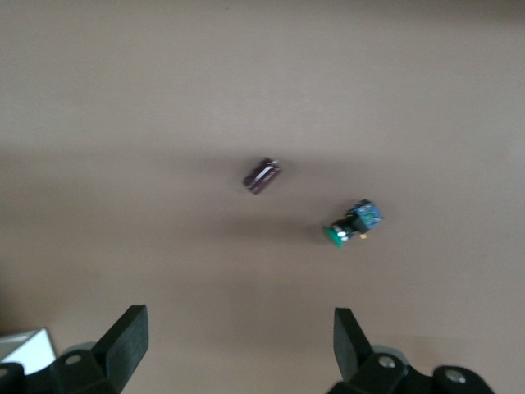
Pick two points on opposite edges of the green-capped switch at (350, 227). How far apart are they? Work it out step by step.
Real size: about 7.9 cm
Edge pixels: (333, 241), (376, 208)
Apparent size = sqrt((376 - 333)^2 + (241 - 208)^2) = 54 px
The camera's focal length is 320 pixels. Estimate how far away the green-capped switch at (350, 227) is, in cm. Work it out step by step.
Depth = focal length * real size / apparent size = 320 * 7.9 / 54 = 46.8 cm
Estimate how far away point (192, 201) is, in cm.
48.5
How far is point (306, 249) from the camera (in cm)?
49.6
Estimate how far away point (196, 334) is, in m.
0.53
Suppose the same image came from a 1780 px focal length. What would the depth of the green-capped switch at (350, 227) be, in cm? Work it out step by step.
Depth = focal length * real size / apparent size = 1780 * 7.9 / 54 = 260.4 cm
